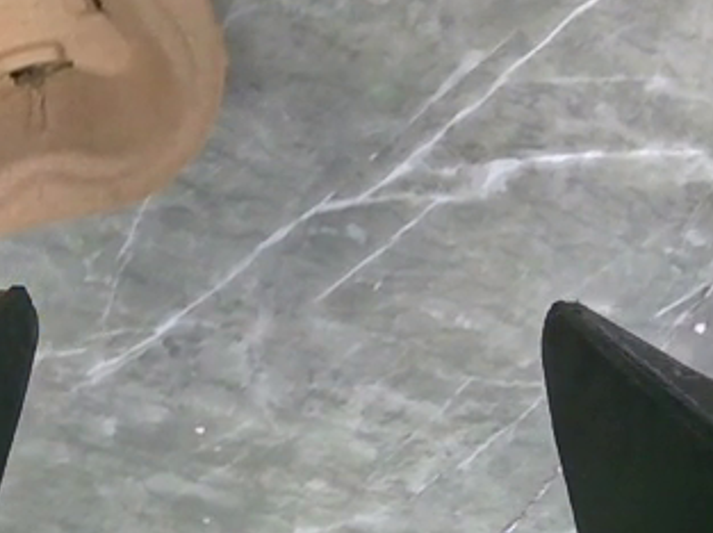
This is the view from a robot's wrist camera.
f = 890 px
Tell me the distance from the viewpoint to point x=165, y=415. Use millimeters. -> 341 millimeters
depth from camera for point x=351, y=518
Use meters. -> 0.383 meters
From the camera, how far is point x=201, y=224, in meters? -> 0.310 meters
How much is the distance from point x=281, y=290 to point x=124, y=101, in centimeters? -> 10.9 centimeters
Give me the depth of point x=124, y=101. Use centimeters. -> 24.2 centimeters
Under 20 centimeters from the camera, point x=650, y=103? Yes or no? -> no
